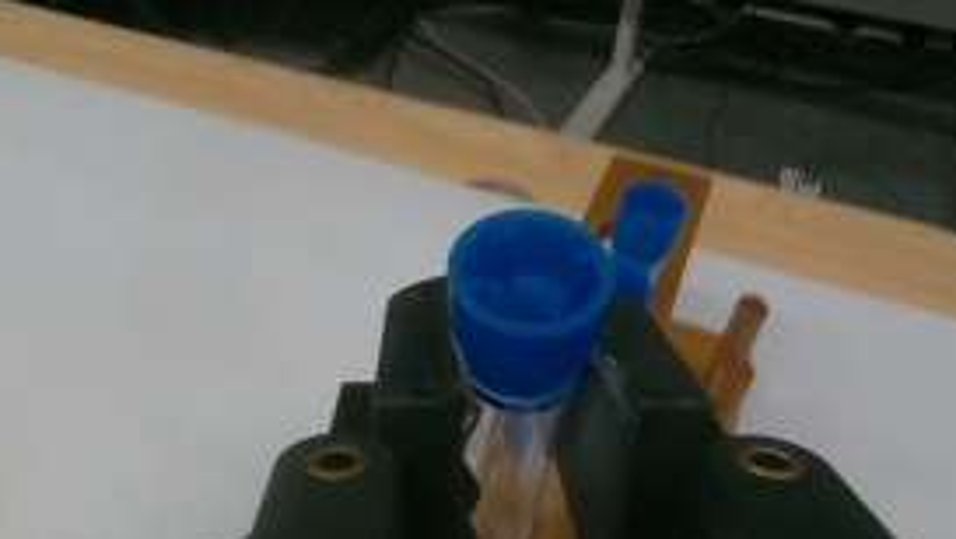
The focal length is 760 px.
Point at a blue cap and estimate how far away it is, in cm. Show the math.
Location: (530, 260)
Edge pixels: (532, 211), (532, 404)
Span in the image = 404 - 211 = 193 px
Real span ~ 2.2 cm
Depth = focal length * real span / span in the image = 760 * 2.2 / 193 = 8.7 cm
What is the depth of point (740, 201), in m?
0.423
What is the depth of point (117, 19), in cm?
156.2
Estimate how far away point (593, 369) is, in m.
0.085
